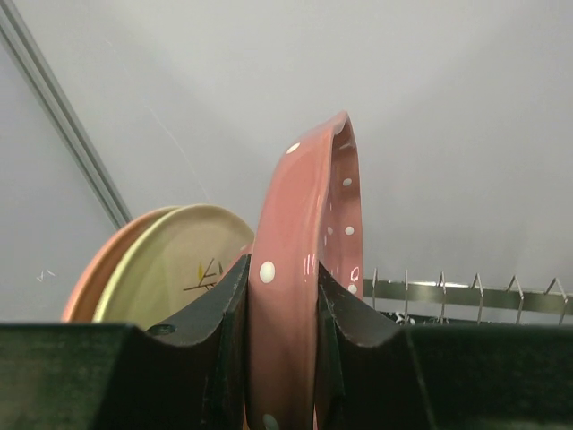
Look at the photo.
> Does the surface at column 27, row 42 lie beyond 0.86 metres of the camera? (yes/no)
No.
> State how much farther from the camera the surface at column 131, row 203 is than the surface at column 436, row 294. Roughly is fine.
Around 0.40 metres.
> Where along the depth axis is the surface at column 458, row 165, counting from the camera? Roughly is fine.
Around 0.50 metres.
